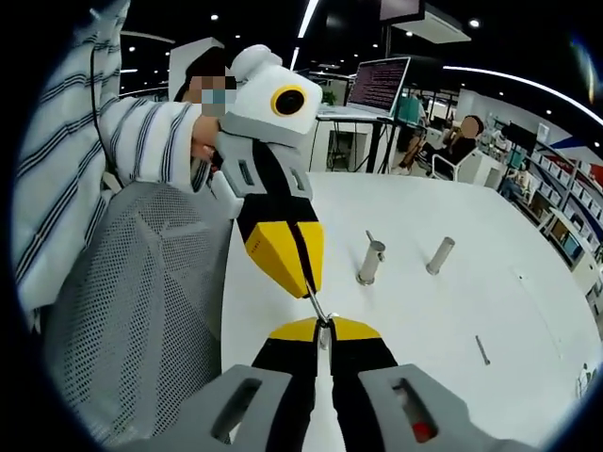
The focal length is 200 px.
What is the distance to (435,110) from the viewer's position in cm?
410.6

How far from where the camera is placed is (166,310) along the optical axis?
16.4 centimetres

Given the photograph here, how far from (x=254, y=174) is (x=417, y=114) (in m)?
1.902

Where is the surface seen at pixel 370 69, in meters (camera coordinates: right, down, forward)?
(0.227, -0.647, 0.584)

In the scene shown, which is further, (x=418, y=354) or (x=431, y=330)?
(x=431, y=330)

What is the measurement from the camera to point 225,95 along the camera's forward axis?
0.376ft

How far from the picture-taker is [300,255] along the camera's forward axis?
0.124 m

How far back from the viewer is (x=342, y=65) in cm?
409.1

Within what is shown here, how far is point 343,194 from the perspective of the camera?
0.451m

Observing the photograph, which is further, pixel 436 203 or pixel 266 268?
pixel 436 203

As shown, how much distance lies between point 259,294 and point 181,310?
0.339 ft

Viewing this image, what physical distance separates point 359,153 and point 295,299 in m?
2.139

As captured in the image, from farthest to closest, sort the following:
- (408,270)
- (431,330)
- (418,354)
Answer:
(408,270), (431,330), (418,354)

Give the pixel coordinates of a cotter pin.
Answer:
(315, 303)

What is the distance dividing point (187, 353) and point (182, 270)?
107 mm

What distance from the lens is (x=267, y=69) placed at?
0.104 metres

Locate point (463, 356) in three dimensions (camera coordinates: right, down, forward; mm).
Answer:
(190, 161, 161)

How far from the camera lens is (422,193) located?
0.509 metres
